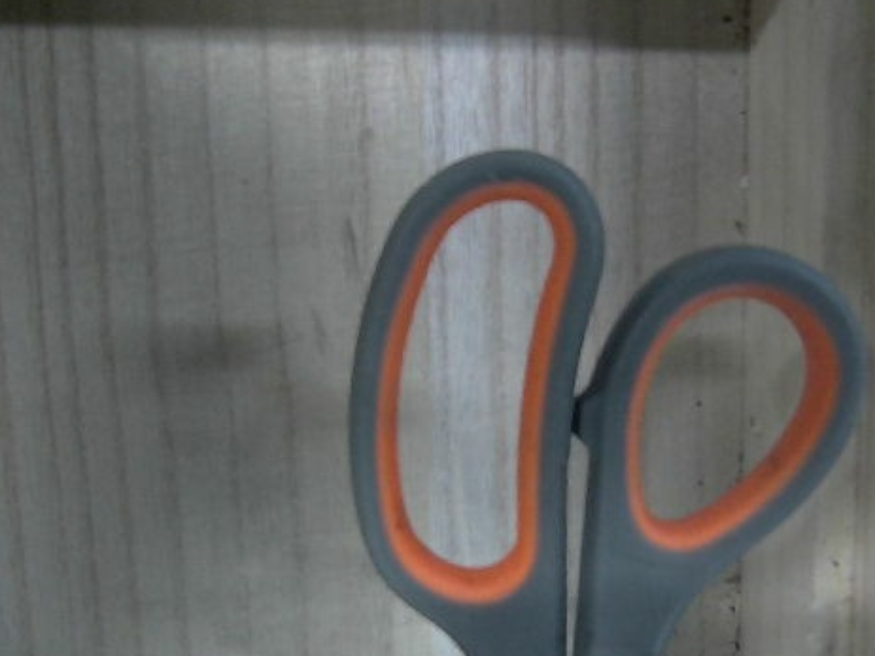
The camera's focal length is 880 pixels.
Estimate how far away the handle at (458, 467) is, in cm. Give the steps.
Real size ≈ 3.6 cm
Opposite edges: (351, 458), (566, 476)
Size in the image = sqrt((566 - 351)^2 + (476 - 458)^2) = 216 px
Distance from the camera = focal length * real size / size in the image = 880 * 3.6 / 216 = 14.7 cm
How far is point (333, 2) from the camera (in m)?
0.192
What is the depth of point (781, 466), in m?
0.140
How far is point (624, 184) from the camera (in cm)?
20.4
